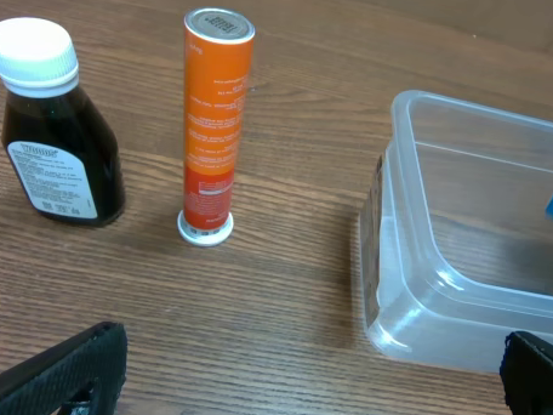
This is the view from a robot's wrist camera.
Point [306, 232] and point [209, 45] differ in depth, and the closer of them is point [209, 45].
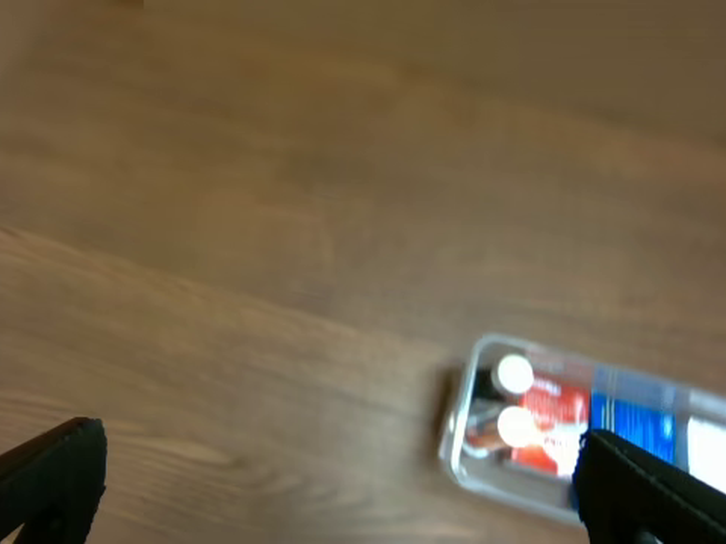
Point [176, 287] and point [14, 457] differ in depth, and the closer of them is point [14, 457].
